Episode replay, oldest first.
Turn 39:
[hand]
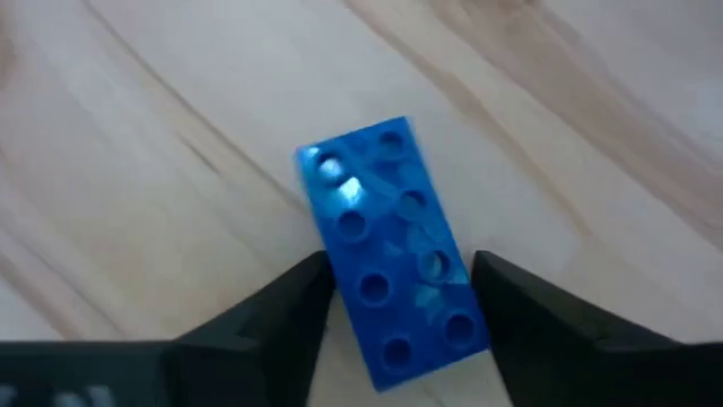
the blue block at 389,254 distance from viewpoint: 9 centimetres
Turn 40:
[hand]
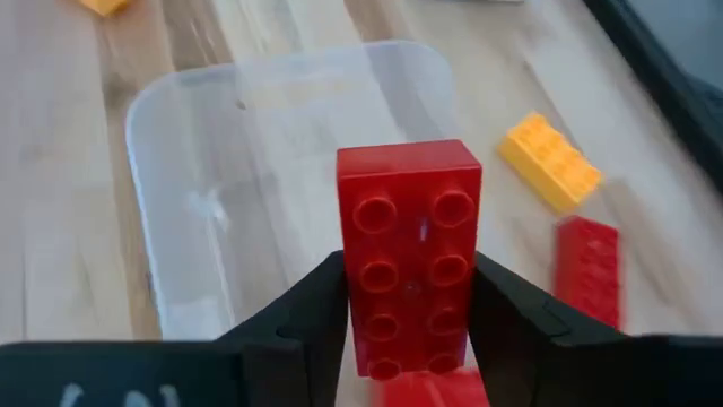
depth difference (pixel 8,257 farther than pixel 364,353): 9 centimetres
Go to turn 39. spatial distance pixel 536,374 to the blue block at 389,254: 4 centimetres
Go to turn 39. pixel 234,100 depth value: 11 centimetres
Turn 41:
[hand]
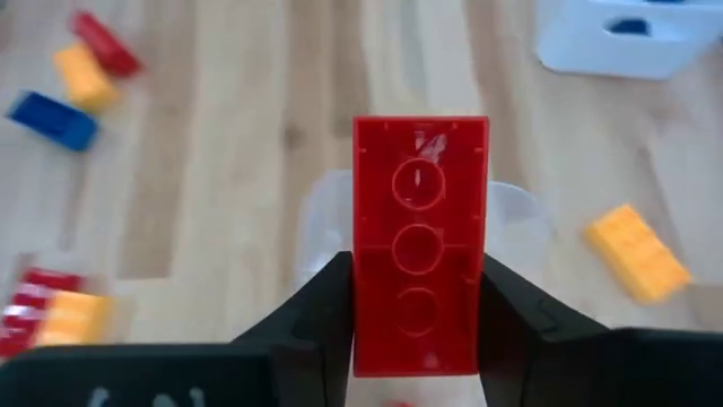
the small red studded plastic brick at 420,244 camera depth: 9 centimetres
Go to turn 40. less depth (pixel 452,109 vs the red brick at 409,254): The red brick at 409,254
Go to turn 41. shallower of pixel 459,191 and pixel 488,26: Pixel 459,191
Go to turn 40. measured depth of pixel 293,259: 21 centimetres
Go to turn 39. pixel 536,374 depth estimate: 7 centimetres
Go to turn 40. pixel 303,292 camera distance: 8 centimetres
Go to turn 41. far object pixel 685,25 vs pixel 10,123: Pixel 10,123
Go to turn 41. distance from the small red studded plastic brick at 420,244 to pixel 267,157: 26 centimetres
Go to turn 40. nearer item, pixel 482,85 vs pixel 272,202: Pixel 272,202
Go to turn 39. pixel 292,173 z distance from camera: 11 centimetres
